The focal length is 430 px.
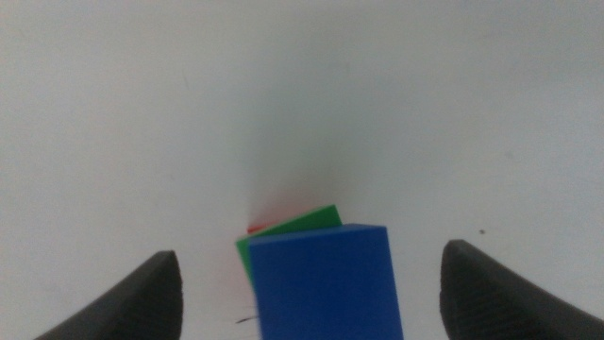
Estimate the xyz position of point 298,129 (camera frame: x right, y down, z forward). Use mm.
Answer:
(-6, -30, 298)

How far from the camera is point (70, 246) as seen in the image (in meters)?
0.273

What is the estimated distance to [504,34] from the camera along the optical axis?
1.056ft

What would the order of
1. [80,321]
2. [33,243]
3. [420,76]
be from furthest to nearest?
1. [420,76]
2. [33,243]
3. [80,321]

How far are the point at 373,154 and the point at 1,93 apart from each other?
0.822ft

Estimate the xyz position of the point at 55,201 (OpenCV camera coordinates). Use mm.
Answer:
(-161, 19, 275)

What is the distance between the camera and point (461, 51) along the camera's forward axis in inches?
12.48

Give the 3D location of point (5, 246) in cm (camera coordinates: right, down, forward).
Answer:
(-18.9, 4.6, 26.9)

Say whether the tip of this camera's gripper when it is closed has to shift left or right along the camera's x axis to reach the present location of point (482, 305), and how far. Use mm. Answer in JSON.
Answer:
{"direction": "right", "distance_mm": 35}

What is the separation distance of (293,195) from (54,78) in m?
0.176

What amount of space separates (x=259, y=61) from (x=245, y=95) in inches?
1.03

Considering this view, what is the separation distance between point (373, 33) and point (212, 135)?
137 mm

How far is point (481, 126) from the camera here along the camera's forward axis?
0.312 m

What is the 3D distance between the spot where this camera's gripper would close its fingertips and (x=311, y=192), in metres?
0.176

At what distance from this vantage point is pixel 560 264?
0.306 meters

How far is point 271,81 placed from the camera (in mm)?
300

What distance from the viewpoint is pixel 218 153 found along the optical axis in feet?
0.952

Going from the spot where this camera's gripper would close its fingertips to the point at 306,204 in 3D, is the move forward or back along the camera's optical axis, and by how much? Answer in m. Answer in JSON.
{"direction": "forward", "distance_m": 0.174}

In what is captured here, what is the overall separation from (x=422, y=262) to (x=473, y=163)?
0.080 meters

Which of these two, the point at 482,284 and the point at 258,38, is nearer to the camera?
the point at 482,284

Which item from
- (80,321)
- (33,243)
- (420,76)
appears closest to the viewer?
(80,321)

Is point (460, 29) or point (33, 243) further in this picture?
point (460, 29)

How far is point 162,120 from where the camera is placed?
289 millimetres

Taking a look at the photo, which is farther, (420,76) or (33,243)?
(420,76)

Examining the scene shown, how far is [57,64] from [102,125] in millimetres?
51

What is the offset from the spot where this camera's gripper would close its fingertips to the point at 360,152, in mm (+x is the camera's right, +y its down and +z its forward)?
(34, -43, 182)

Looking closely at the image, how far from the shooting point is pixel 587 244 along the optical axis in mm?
310
